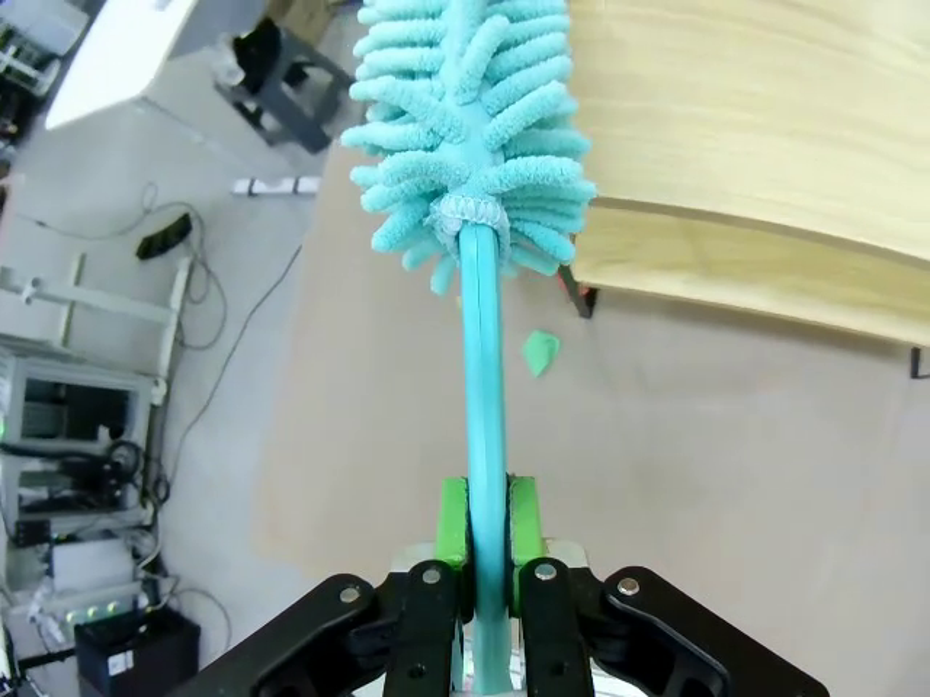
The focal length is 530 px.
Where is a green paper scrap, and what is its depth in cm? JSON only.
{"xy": [541, 349], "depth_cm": 57.9}
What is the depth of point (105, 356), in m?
1.991
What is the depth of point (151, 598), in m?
1.746
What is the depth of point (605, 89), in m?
0.238
